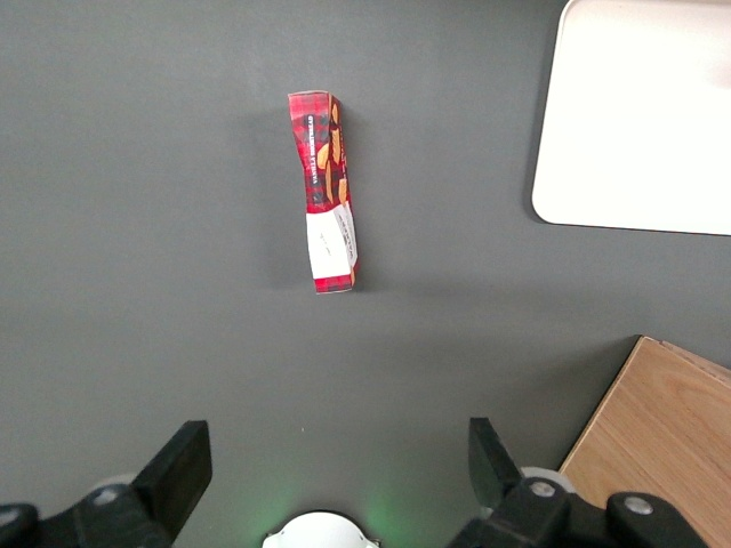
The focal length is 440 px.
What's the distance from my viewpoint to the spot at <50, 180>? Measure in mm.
~563 millimeters
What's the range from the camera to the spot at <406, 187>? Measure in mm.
~563 millimeters
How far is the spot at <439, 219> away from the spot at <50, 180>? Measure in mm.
~500 millimeters
